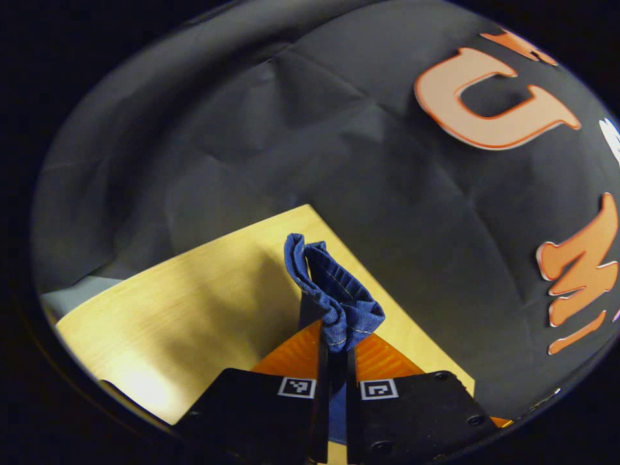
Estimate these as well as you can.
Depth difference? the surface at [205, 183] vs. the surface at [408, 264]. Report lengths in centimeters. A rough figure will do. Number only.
7
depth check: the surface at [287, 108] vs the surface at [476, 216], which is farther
surface at [287, 108]
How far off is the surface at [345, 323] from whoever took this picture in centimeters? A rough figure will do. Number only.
11
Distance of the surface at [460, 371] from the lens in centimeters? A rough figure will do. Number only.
44
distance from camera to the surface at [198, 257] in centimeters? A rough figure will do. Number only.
30
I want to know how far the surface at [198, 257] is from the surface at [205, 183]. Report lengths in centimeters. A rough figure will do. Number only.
32
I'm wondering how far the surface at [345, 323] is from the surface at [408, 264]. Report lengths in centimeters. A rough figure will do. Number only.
40
